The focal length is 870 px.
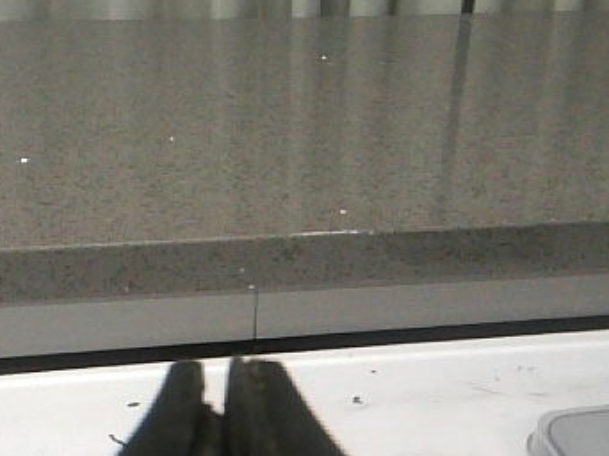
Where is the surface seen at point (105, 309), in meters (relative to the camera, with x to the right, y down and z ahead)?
(-0.134, 0.055, 0.583)

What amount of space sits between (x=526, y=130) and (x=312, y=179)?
0.221m

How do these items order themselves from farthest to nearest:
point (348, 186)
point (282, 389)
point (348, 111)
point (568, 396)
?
point (348, 111) > point (348, 186) > point (568, 396) > point (282, 389)

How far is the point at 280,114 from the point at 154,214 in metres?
0.239

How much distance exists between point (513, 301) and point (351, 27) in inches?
22.63

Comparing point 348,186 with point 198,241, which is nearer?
point 198,241

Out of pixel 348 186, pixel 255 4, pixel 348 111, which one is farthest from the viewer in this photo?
pixel 255 4

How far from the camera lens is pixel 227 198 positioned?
2.070 ft

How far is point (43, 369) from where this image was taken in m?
0.592

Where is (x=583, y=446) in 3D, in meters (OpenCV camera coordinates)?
(0.151, 0.119, 0.495)

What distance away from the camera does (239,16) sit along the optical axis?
1.164 meters

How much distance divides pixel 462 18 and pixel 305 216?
0.668 m

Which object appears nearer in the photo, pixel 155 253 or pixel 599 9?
pixel 155 253

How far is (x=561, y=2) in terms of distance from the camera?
123.7 centimetres

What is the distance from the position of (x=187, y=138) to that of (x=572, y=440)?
15.54 inches

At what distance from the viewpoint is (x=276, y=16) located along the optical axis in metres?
1.189

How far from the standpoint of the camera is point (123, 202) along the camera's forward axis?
24.30 inches

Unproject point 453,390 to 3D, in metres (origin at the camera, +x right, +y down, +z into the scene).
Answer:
(0.099, 0.109, 0.596)

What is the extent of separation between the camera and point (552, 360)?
634 millimetres

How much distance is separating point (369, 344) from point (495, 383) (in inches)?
3.57

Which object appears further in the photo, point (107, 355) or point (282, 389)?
point (107, 355)

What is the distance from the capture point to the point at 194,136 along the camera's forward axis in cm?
74.4

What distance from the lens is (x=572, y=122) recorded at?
80.8 centimetres
